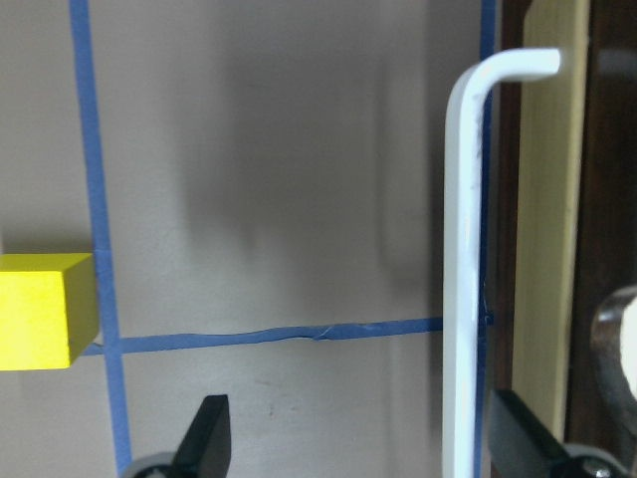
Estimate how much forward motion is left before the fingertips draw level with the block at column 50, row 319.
Around 70 mm.

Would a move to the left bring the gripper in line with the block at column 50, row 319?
Yes.

